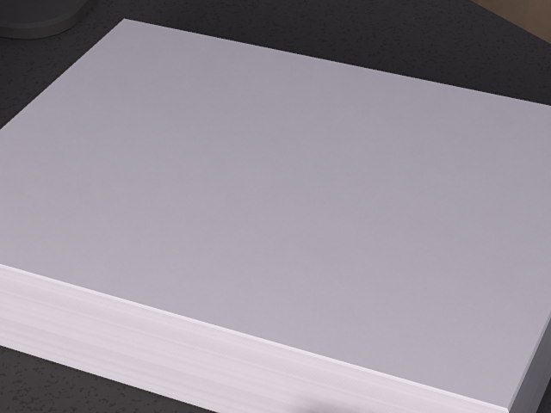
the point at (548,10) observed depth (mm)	1036
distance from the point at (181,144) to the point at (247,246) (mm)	74
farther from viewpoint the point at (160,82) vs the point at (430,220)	point at (160,82)
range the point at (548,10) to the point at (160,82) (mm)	517
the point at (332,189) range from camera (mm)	527
